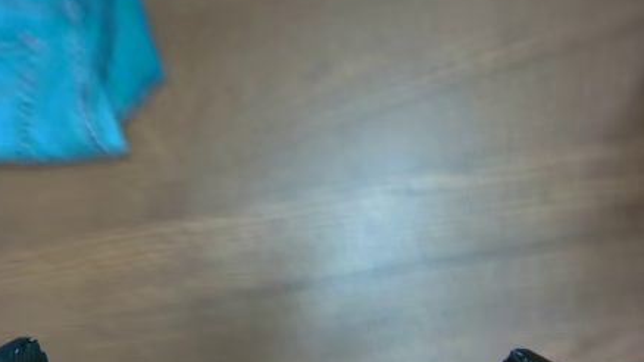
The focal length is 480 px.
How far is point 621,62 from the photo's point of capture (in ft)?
1.551

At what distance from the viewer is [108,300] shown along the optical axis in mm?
408

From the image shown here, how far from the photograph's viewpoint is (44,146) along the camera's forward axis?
16.02 inches

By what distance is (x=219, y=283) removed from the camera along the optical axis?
415mm

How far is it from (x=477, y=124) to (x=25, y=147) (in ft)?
1.347

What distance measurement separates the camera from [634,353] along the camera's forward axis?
1.359 feet

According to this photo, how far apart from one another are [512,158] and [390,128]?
11.2 cm

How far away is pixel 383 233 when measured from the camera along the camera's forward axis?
0.430 meters

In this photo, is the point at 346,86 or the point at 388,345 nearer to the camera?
the point at 388,345

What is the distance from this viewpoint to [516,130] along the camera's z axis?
0.455 metres

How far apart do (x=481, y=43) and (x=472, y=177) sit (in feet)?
0.432

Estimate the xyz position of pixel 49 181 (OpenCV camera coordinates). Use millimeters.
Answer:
(-259, 0, 430)

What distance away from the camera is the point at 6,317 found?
0.401 metres

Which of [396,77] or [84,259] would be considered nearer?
[84,259]

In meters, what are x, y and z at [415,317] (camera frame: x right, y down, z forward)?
(0.079, 0.117, 0.415)

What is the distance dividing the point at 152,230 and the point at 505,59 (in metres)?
0.366

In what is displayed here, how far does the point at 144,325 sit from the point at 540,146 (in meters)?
0.389

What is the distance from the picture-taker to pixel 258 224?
42.8 cm

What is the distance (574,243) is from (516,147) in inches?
3.78

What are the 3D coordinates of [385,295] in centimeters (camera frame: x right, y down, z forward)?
(5.4, 9.9, 41.8)
